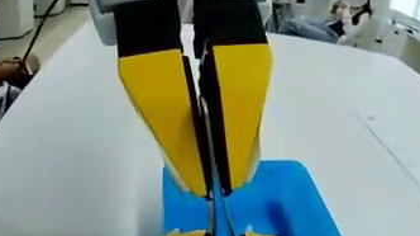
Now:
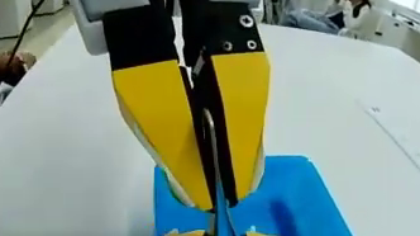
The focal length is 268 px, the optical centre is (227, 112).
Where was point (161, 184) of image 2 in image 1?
[166, 186]
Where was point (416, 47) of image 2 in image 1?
[415, 55]
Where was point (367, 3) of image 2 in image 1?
[367, 10]
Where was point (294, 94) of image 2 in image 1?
[291, 102]
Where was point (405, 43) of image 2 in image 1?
[404, 51]
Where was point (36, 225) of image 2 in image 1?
[45, 221]
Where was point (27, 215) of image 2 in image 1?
[37, 212]
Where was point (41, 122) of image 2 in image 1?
[49, 124]
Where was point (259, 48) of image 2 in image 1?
moved
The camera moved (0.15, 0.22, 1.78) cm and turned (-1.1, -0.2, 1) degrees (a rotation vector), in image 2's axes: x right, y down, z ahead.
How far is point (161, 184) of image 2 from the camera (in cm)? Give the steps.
Match in image 1: (166, 186)
Lens distortion: small
Corrected for the turn = (166, 186) rotated by (1.1, 0.2, -1) degrees = (169, 181)
Parallax in x = 169 - 161 = 8 px, too small to triangulate
Depth ≈ 17.5 cm
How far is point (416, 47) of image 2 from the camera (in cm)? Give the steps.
Match in image 1: (415, 55)
Lens distortion: too large to triangulate
Depth ≈ 241.9 cm
